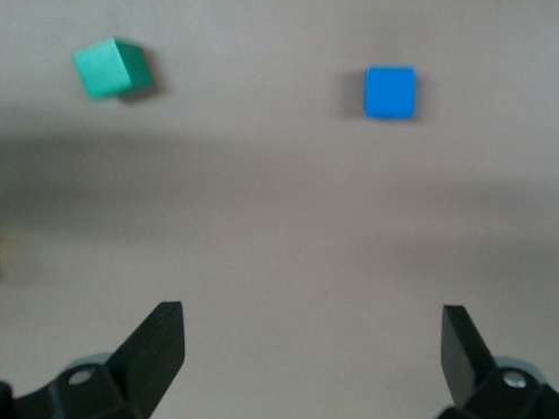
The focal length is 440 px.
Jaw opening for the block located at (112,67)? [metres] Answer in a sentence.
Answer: To fit around the block located at (112,67), the fingers should spread 0.064 m.
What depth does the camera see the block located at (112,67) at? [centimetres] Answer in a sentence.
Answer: The block located at (112,67) is at a depth of 44.2 cm.
